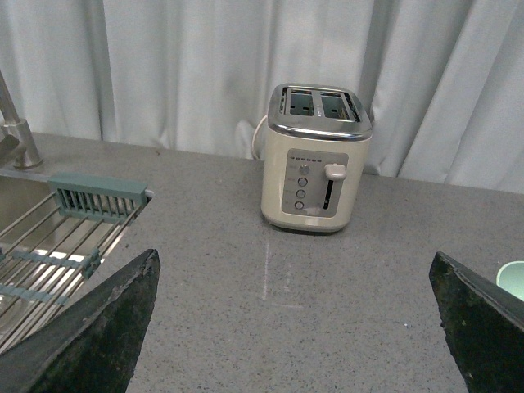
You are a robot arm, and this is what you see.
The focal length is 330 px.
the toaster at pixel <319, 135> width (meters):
0.14
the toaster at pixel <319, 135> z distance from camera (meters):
0.44
